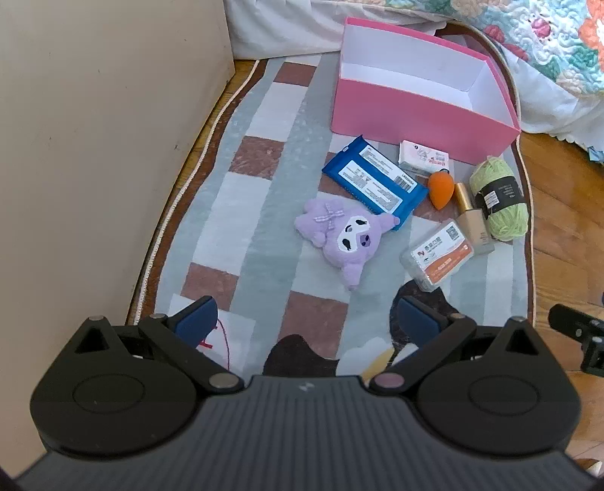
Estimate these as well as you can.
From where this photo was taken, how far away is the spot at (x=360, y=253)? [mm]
~311 millimeters

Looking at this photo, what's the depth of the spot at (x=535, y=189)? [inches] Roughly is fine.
~16 inches

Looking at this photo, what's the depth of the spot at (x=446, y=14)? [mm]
~367 millimeters

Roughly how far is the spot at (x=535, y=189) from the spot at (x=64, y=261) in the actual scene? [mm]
~705 millimeters

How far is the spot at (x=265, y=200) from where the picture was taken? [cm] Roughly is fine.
~37 centimeters

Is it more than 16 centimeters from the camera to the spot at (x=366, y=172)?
Yes

